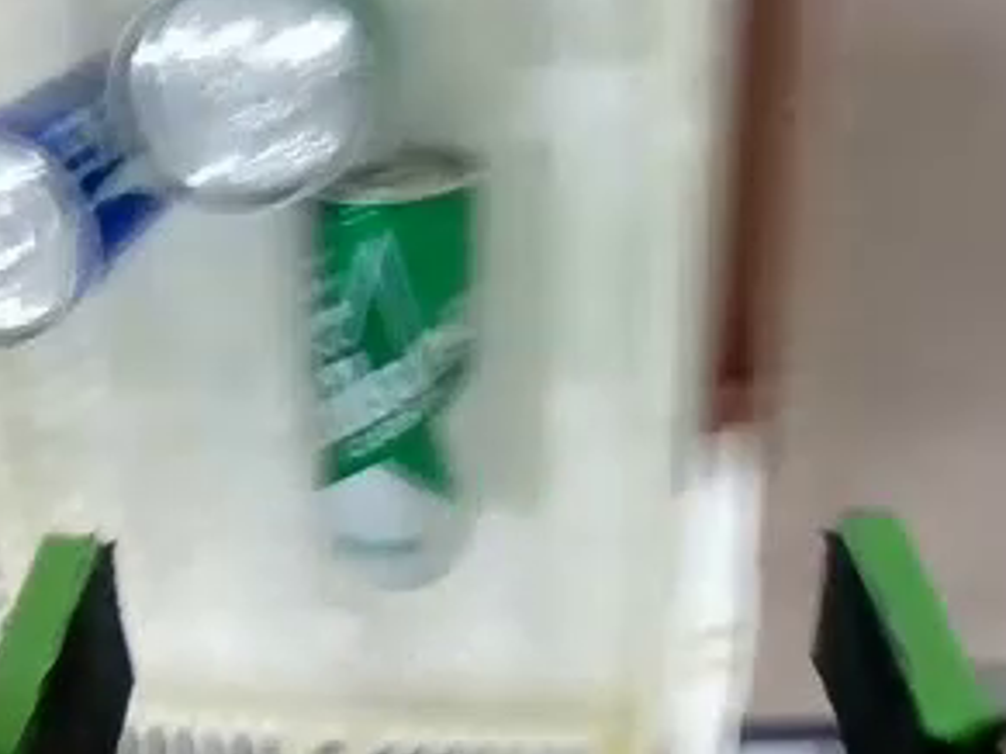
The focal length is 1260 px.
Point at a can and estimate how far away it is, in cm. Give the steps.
Pixel: (395, 223)
Edges: (311, 367), (466, 368)
Size in pixels = sqrt((466 - 311)**2 + (368 - 367)**2) = 155 px
Real size ~ 4.6 cm
Depth = focal length * real size / size in pixels = 1260 * 4.6 / 155 = 37.4 cm
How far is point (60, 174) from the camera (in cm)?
26.9
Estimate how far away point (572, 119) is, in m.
0.39
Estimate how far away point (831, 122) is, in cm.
38.0
